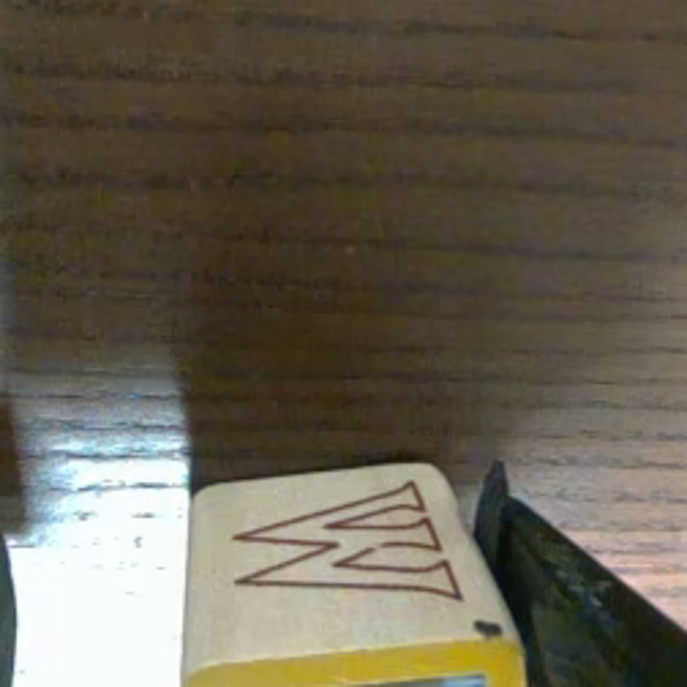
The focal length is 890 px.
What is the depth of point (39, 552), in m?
0.105
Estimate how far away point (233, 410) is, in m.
0.101
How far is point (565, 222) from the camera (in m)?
0.096
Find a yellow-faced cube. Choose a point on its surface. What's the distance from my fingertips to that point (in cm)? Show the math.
Where the fingertips would meet: pixel (224, 593), depth ≈ 9.5 cm
Yellow-faced cube: pixel (347, 598), depth ≈ 8.2 cm
Forward = object depth − fingertip depth = 8.2 − 9.5 = -1.3 cm
Right of the fingertips ≈ 1.1 cm
Down from the fingertips ≈ -0.4 cm
Straight-line distance = √(forward² + right² + down²) = √((-1.3)² + 1.1² + (-0.4)²) = 1.7 cm
